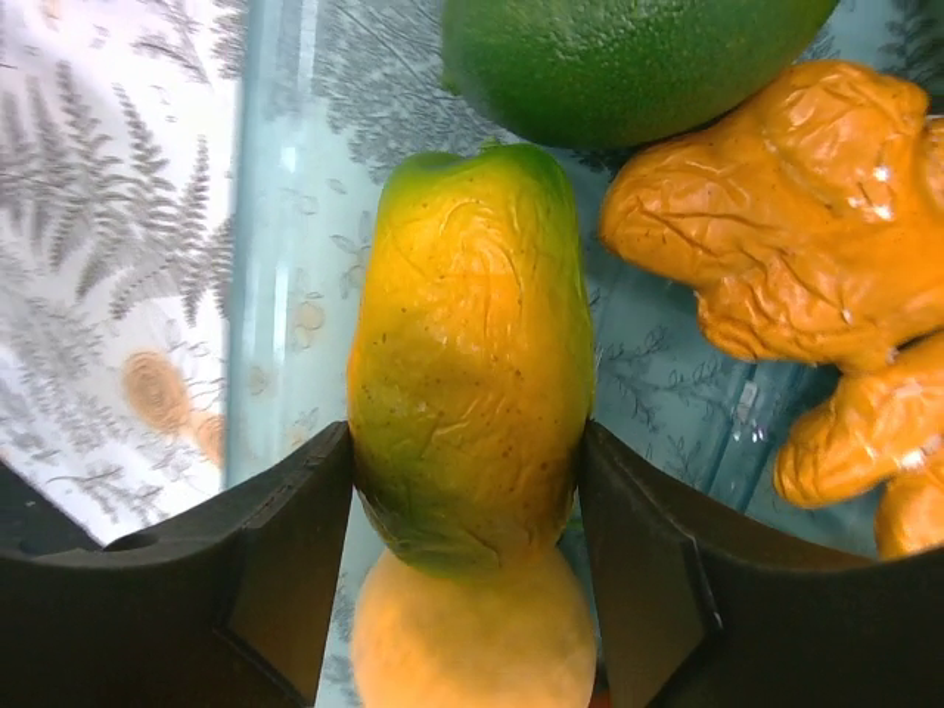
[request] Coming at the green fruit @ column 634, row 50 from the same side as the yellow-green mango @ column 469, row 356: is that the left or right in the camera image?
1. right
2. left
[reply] 2
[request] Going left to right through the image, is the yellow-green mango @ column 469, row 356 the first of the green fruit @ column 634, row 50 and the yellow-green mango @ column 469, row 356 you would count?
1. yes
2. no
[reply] 1
